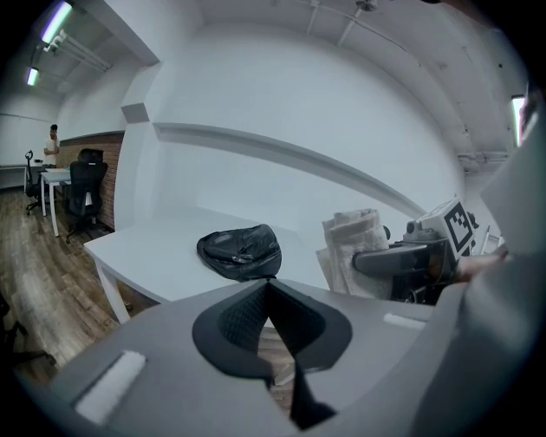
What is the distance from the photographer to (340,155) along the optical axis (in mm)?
1016

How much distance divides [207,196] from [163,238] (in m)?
0.756

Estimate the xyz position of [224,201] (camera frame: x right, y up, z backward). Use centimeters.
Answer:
(-45.8, 15.9, -117.2)

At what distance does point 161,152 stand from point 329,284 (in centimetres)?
169.5

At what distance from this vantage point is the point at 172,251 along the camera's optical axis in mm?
419

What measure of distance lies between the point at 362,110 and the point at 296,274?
160.6cm

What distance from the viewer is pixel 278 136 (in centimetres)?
95.2

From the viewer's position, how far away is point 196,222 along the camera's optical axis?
2.535 feet

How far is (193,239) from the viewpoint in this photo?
561 mm

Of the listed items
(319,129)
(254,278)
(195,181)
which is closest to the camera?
(254,278)

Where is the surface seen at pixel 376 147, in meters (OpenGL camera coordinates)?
(1.045, 0.708, -1.024)

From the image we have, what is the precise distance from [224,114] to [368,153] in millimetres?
1365

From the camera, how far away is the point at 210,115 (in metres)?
0.867

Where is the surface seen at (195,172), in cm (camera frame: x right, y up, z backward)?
(-73.9, 43.6, -110.0)

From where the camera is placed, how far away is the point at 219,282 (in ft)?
1.209

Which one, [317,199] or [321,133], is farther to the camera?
[317,199]

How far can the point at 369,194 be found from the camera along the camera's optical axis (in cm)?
127.7

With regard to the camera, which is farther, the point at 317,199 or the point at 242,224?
the point at 317,199

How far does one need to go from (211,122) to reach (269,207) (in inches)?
35.77

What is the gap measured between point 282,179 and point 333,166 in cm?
53.4

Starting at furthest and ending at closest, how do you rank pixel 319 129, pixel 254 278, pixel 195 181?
pixel 195 181
pixel 319 129
pixel 254 278

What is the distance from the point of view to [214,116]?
873 mm

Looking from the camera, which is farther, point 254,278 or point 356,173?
point 356,173
